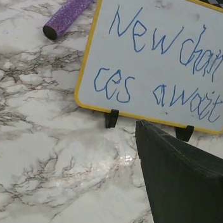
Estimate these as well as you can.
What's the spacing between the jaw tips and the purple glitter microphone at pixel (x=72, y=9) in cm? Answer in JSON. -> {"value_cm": 40.1}
